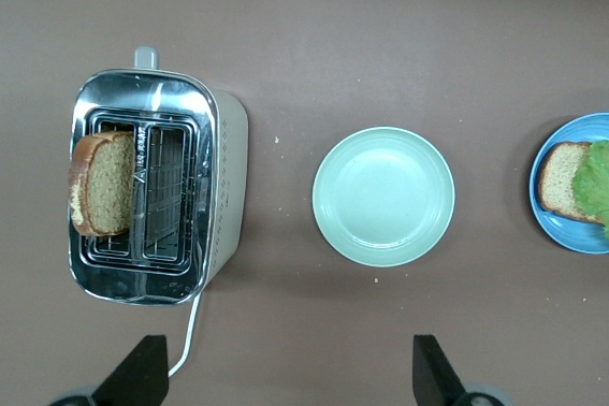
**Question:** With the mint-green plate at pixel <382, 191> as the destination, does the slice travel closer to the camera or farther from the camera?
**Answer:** farther

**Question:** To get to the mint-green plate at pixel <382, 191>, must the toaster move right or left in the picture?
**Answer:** right

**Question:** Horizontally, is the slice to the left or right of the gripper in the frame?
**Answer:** left

